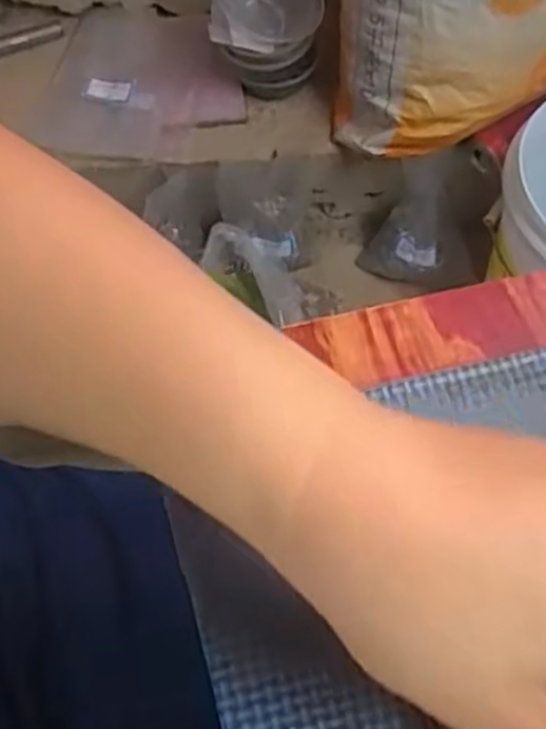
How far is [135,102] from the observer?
0.995m

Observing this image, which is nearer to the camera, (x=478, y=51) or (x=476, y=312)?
(x=476, y=312)

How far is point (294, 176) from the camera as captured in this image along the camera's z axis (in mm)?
985

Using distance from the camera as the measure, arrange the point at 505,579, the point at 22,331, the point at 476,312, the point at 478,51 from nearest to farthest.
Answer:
the point at 505,579 < the point at 22,331 < the point at 476,312 < the point at 478,51

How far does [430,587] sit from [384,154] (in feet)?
2.640

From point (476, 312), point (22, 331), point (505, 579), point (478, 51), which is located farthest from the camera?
point (478, 51)

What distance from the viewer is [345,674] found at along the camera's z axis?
0.248 metres

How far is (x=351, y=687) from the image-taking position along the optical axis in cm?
24.7

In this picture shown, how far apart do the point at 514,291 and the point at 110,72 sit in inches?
36.54

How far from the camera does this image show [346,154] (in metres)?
0.954

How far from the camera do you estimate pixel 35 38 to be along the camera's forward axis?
1077 millimetres

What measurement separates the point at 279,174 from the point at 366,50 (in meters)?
0.192

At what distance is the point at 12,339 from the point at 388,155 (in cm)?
75.2

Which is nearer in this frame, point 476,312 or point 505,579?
point 505,579

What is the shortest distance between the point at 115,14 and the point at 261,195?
33.8cm

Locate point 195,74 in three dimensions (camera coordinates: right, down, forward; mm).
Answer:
(-105, -392, 1038)

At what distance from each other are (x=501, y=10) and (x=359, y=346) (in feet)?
2.043

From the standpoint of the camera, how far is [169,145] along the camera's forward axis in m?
1.007

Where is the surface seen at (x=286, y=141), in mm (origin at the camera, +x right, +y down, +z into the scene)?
(17, -283, 984)

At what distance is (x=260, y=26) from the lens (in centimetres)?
95.6

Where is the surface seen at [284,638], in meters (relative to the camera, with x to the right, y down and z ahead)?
(0.003, 0.080, 0.251)

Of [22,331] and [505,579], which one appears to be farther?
[22,331]

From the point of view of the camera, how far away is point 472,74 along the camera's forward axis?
33.06 inches
